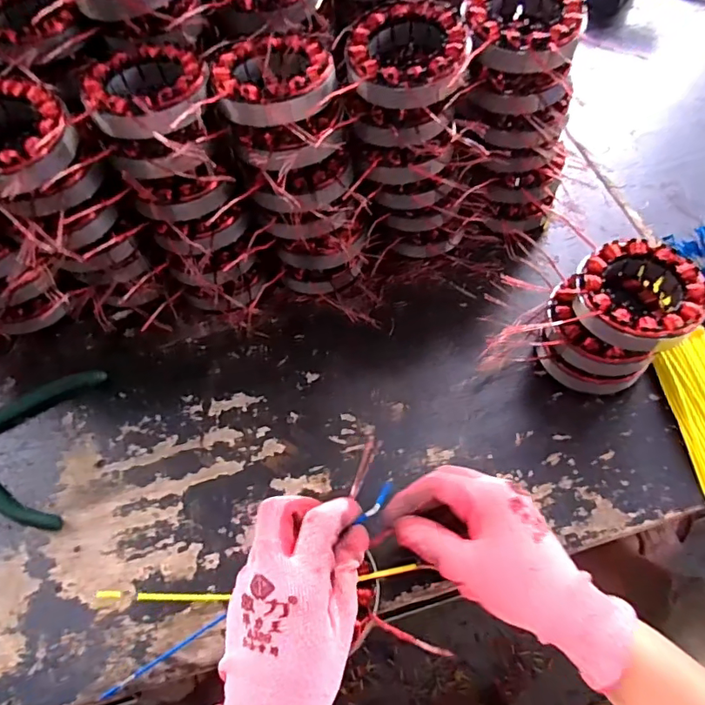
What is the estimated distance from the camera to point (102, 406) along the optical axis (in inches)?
17.49

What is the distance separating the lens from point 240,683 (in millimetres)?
269

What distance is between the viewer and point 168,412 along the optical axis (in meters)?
0.438

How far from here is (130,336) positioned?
484 mm

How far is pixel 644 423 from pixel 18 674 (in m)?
0.485

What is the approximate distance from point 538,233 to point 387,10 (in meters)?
0.243

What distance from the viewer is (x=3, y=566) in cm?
37.6

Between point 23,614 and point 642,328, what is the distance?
46.9 cm

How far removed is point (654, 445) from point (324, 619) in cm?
28.9

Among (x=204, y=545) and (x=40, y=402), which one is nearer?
(x=204, y=545)

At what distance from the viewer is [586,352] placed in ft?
1.225

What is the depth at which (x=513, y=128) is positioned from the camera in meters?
0.416

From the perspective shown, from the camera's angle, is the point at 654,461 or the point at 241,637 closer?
the point at 241,637

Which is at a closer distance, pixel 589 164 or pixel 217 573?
pixel 217 573

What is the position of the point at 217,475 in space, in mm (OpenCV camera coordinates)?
(-106, 99, 404)

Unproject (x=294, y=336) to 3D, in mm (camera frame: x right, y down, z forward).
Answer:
(-52, -13, 472)

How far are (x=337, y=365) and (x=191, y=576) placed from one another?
0.201 meters

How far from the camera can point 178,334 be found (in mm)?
480

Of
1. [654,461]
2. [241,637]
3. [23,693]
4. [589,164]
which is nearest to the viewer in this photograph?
[241,637]

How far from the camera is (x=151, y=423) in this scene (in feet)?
1.419

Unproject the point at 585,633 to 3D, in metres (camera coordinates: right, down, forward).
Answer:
(0.125, 0.151, 0.263)

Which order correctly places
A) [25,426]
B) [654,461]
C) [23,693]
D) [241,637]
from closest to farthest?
1. [241,637]
2. [23,693]
3. [654,461]
4. [25,426]

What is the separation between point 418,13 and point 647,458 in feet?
1.236
